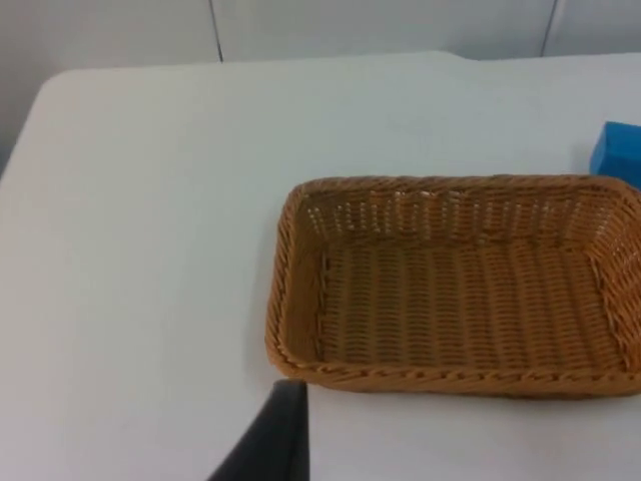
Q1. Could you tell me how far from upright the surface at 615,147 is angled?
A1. around 88°

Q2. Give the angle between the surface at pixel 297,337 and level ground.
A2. around 71°

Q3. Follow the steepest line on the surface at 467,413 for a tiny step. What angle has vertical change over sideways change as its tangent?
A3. around 0°

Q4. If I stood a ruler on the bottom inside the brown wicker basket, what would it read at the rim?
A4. around 54 mm

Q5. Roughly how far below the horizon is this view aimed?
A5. around 49°

